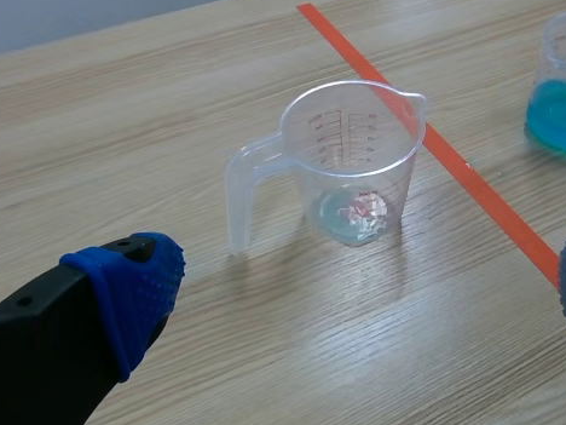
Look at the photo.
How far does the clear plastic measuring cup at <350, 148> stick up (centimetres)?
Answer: The clear plastic measuring cup at <350, 148> rises 8.8 centimeters from the tabletop.
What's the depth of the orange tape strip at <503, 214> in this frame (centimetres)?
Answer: The camera is separated from the orange tape strip at <503, 214> by 36.8 centimeters.
